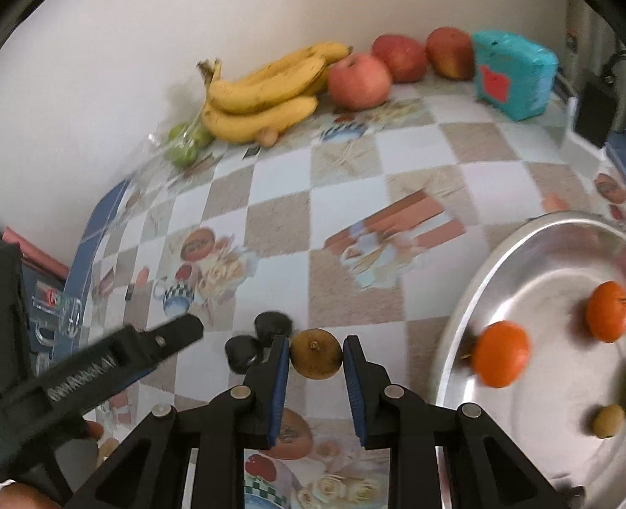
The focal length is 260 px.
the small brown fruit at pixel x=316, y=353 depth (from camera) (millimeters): 112
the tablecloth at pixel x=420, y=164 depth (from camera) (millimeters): 199
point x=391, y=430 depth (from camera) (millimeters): 62
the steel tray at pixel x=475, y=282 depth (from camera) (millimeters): 116
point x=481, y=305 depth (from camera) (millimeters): 116
